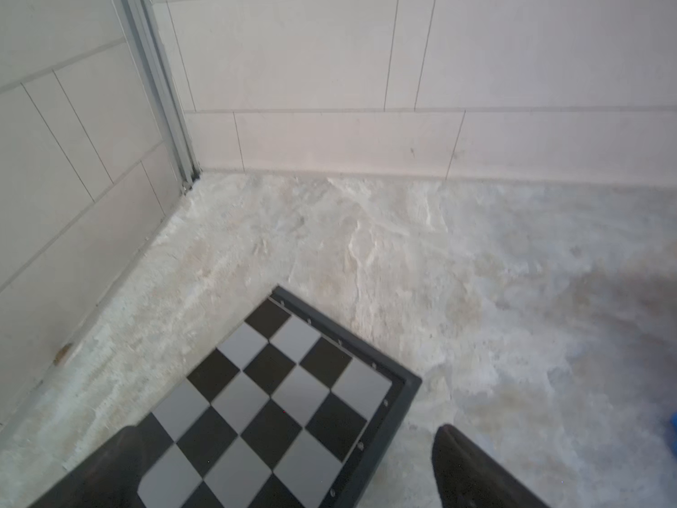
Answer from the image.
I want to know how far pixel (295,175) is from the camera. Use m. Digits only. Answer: 0.427
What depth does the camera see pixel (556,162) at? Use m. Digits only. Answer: 0.421
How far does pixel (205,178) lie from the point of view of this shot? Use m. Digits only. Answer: 0.429
